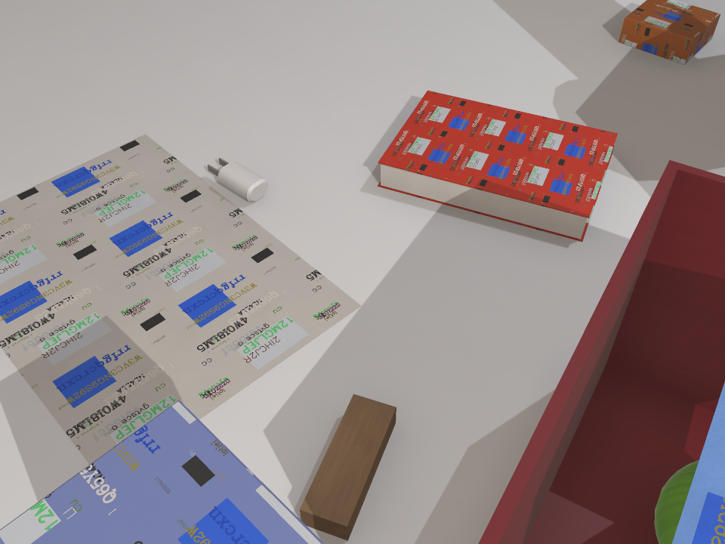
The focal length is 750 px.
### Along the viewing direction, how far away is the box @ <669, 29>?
77.4 cm

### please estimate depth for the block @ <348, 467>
43.6 cm

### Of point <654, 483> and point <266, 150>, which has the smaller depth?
point <654, 483>

